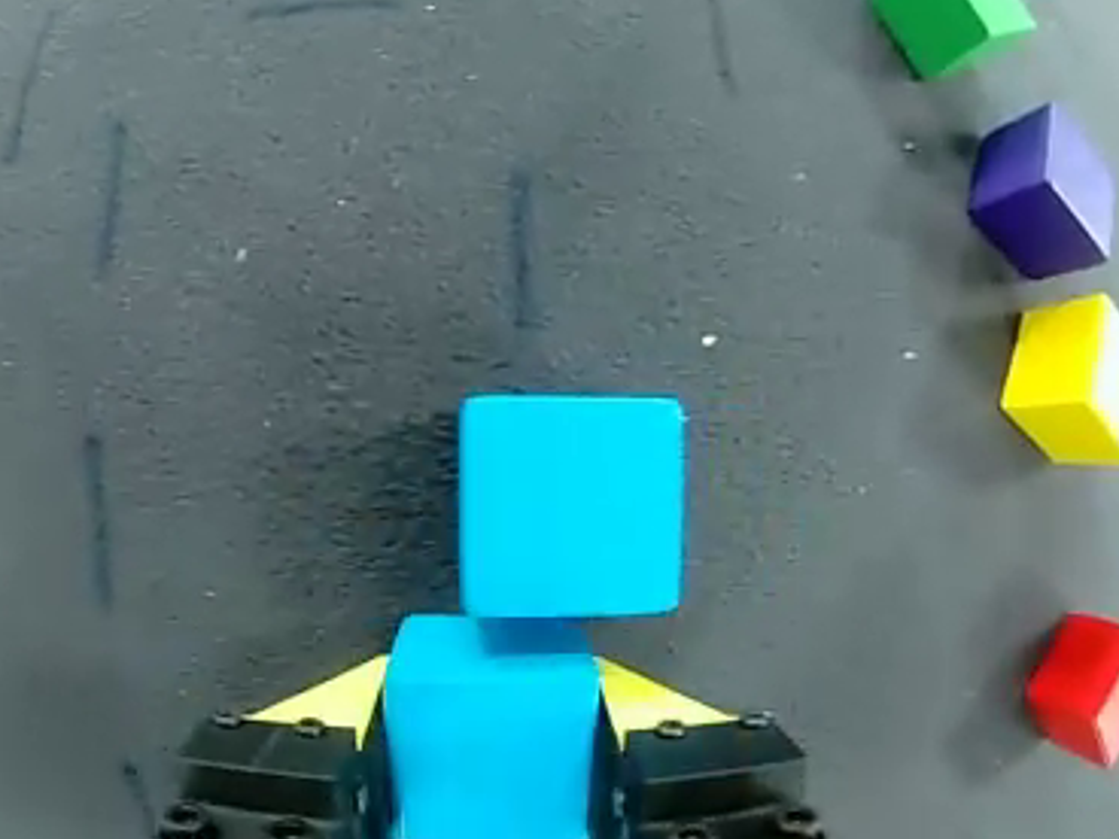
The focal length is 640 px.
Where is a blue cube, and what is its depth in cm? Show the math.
Location: (570, 478)
Edges: (460, 506), (682, 506)
Apparent size = 682 - 460 = 222 px
Real size ≈ 3.0 cm
Distance from the camera = focal length × real size / apparent size = 640 × 3.0 / 222 = 8.6 cm
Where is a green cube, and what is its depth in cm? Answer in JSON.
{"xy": [950, 1], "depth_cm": 9.7}
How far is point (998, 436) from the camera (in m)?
0.120
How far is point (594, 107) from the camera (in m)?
0.115
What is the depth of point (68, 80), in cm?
10.8
